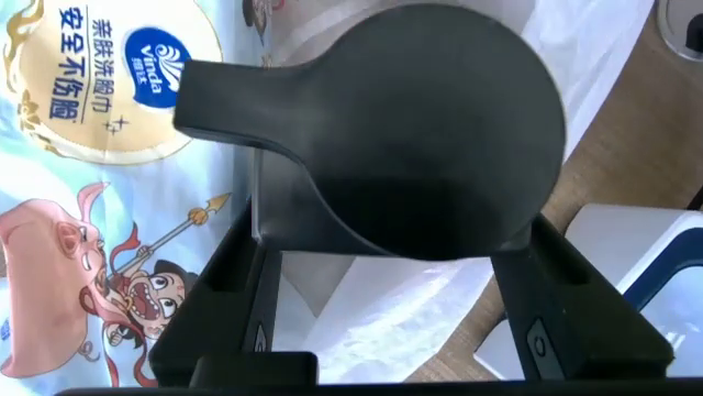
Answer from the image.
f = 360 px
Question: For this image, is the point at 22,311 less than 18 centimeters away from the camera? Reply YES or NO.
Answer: YES.

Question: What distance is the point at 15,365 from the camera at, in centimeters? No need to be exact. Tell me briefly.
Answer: Seen from the camera, the point at 15,365 lies at a depth of 8 centimeters.

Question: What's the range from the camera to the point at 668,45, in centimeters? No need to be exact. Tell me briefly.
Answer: The point at 668,45 appears at a camera distance of 20 centimeters.

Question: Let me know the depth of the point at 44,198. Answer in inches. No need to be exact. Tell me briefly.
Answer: From the lens, the point at 44,198 is about 3 inches away.

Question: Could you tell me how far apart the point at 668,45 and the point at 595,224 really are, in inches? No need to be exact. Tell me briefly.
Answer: The straight-line distance between the point at 668,45 and the point at 595,224 is 5 inches.

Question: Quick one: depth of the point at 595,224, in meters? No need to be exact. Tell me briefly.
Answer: The point at 595,224 has a depth from the camera of 0.17 meters.

